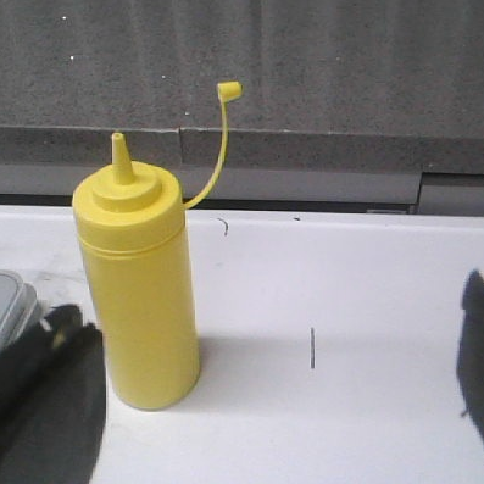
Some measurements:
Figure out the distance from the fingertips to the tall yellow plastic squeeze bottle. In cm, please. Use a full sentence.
From the fingertips, the distance to the tall yellow plastic squeeze bottle comes to 22.1 centimeters.
